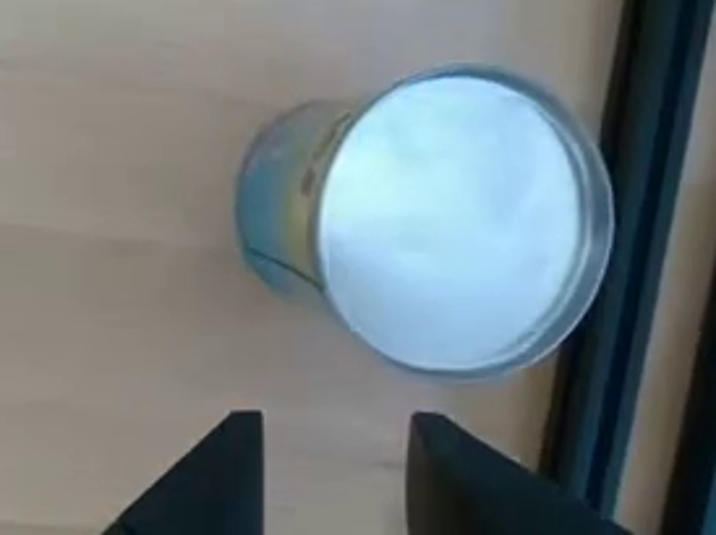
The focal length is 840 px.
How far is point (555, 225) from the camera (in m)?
0.184
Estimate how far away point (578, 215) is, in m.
0.184
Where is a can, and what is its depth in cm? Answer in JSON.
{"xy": [437, 223], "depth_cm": 17.9}
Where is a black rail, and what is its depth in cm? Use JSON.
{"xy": [659, 223], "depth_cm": 27.7}
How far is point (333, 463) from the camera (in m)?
0.284
